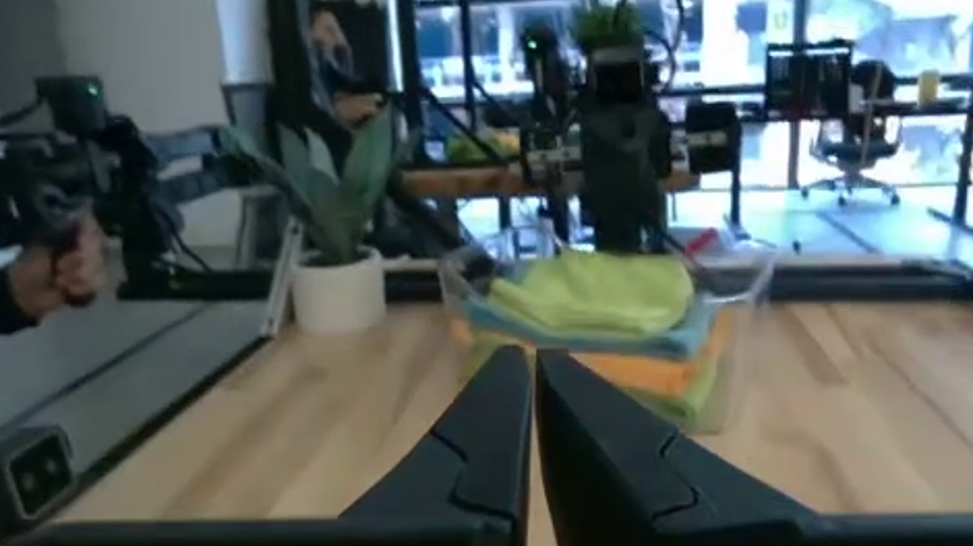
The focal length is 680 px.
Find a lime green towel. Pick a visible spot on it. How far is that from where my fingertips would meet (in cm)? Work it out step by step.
Where the fingertips would meet: at (549, 377), depth ≈ 10.9 cm
Lime green towel: at (584, 292), depth ≈ 57.6 cm
Forward = object depth − fingertip depth = 57.6 − 10.9 = 46.7 cm
Right of the fingertips ≈ 7.5 cm
Down from the fingertips ≈ 0.7 cm
Total distance = √(forward² + right² + down²) = √(46.7² + 7.5² + 0.7²) = 47.3 cm
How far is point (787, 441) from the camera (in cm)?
46.2
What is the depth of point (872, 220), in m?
3.607
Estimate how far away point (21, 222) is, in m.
0.580
